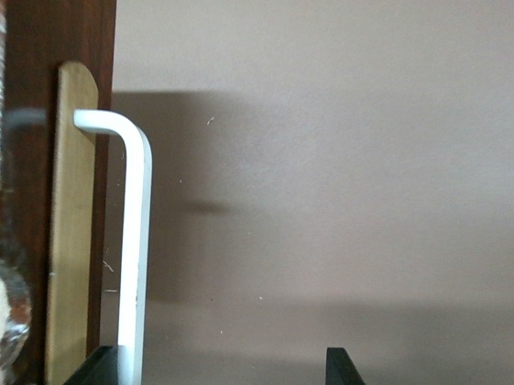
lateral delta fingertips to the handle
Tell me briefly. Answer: Roughly 5.3 cm left for the handle.
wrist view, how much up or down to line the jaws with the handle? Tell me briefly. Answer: 10.6 cm up.
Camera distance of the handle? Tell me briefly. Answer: About 14.7 cm from the camera.
